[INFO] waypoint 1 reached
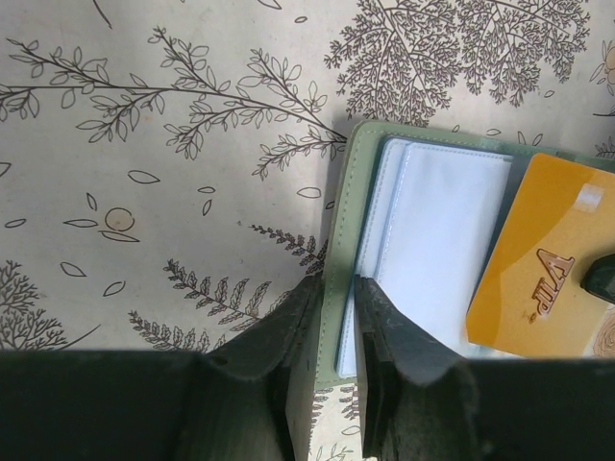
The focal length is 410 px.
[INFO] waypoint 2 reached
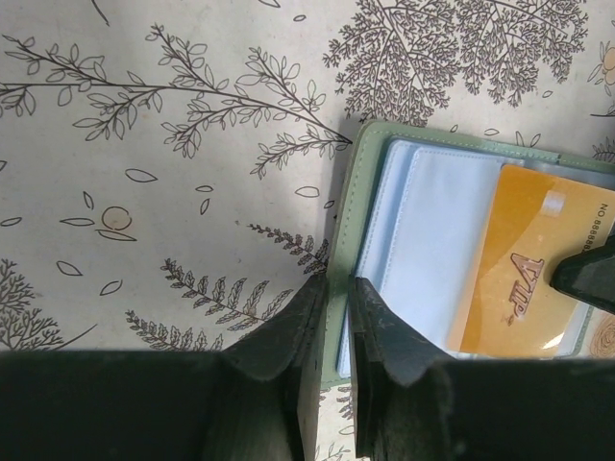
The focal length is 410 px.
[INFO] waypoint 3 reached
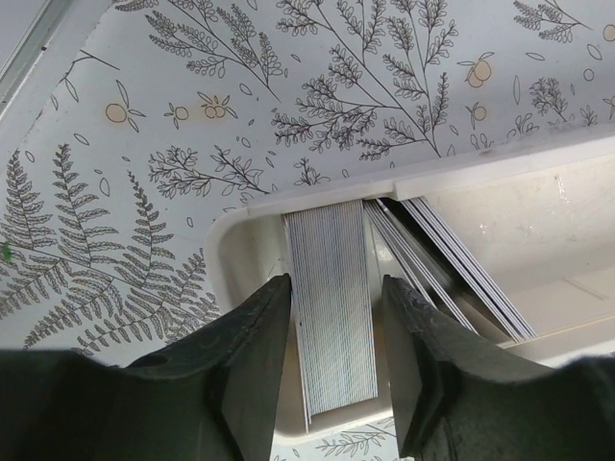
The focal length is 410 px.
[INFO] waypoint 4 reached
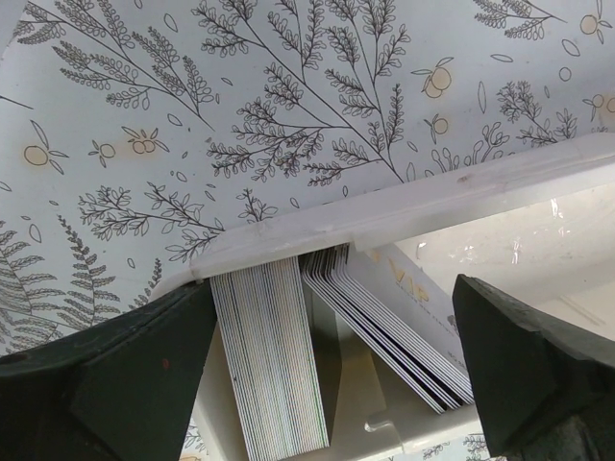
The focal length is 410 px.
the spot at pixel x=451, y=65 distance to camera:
177mm
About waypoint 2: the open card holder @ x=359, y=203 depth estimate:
145mm
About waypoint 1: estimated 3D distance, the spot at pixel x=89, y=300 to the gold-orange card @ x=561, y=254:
169mm
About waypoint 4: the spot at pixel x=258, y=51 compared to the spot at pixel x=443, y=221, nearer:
the spot at pixel x=443, y=221
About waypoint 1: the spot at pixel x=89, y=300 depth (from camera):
127mm
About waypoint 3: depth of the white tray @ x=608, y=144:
148mm
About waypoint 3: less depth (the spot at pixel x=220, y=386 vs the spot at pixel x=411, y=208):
the spot at pixel x=220, y=386
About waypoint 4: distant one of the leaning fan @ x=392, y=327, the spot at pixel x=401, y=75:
the spot at pixel x=401, y=75
